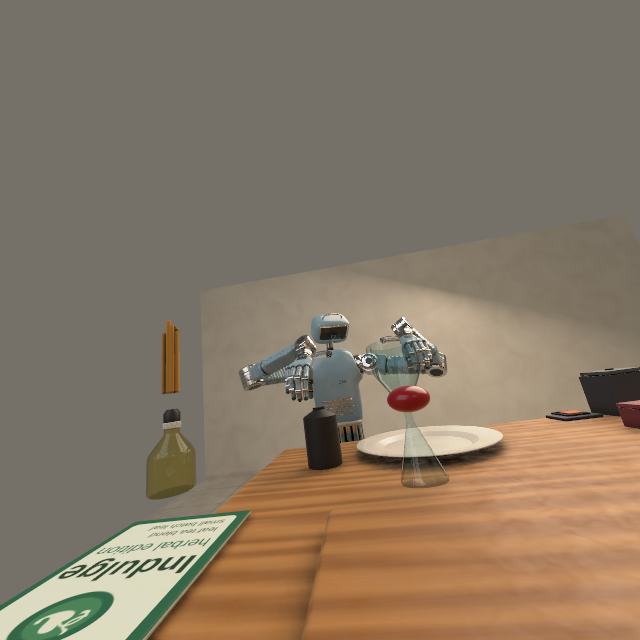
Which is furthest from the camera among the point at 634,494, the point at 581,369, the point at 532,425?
the point at 581,369

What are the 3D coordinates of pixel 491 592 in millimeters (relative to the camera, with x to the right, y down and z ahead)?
(143, 227, 228)

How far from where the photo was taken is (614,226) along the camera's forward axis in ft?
12.737

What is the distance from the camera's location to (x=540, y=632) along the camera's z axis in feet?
0.620

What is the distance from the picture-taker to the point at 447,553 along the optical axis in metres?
0.285

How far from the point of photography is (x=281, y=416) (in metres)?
3.864

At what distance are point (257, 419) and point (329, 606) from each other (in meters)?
3.943

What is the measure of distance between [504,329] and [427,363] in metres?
3.580

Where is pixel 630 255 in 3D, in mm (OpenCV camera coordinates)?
(4260, -885, 3766)

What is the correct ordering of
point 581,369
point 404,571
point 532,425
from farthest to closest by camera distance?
point 581,369, point 532,425, point 404,571

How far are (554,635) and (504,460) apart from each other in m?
0.524

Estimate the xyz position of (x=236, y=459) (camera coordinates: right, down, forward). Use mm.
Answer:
(-1158, 1935, 3808)

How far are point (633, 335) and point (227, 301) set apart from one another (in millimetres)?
5602

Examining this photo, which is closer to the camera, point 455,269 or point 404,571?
point 404,571

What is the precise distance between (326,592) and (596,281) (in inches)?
204.47

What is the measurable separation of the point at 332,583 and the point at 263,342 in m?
3.978

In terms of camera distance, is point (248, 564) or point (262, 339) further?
point (262, 339)

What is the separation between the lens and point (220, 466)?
381.3 cm

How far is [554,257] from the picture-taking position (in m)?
3.889

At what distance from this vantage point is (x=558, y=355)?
3.595 meters

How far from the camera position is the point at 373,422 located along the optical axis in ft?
12.117

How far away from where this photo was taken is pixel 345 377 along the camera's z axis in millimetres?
1352

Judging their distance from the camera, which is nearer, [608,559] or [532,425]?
[608,559]
